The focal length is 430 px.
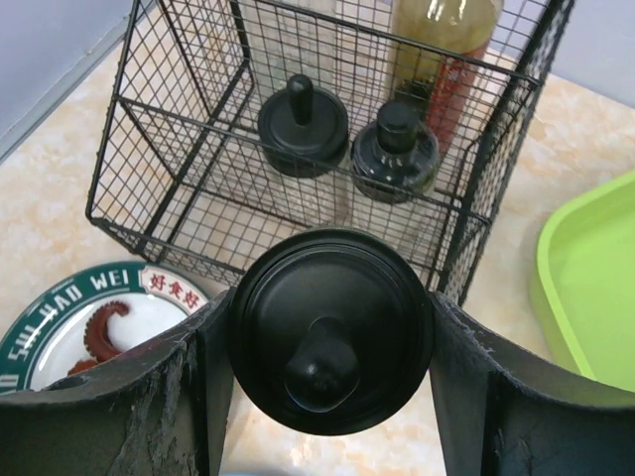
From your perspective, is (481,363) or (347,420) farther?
(347,420)

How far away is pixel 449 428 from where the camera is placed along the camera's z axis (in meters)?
0.111

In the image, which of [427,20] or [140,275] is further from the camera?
[140,275]

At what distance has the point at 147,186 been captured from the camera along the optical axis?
0.434 meters

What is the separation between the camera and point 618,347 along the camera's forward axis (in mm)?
359

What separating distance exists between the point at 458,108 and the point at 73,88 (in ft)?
1.496

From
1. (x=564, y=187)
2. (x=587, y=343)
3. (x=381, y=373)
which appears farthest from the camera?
(x=564, y=187)

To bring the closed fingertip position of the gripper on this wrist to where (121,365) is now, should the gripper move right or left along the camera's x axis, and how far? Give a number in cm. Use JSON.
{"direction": "left", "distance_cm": 4.4}

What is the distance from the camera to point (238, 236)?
1.362ft

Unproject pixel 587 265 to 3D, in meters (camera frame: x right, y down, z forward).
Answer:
(0.255, 0.026, 0.386)

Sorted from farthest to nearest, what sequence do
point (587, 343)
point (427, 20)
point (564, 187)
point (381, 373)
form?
point (564, 187) > point (587, 343) > point (427, 20) > point (381, 373)

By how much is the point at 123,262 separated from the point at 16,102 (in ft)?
0.963

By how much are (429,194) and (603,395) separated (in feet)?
0.779

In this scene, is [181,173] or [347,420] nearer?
[347,420]

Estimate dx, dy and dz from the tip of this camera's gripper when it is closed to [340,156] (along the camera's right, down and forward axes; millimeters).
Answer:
(10, -76, 140)

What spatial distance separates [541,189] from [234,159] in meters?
0.312

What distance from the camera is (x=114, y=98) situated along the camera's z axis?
0.287 meters

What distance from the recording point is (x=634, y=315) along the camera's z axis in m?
0.368

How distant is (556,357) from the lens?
0.336 meters

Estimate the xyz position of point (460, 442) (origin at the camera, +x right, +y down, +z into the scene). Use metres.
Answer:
(0.034, 0.049, 0.100)

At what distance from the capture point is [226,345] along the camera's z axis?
0.124 meters

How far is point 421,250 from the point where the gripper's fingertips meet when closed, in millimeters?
269

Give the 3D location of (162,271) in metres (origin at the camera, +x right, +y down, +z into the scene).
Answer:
(-0.135, 0.029, 0.383)

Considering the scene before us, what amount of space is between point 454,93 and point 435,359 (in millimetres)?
212

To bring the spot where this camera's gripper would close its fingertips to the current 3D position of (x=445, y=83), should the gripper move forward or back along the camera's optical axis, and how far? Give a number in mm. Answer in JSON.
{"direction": "forward", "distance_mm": 124}

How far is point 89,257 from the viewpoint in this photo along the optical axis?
41.7 cm

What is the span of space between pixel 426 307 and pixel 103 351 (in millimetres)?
324
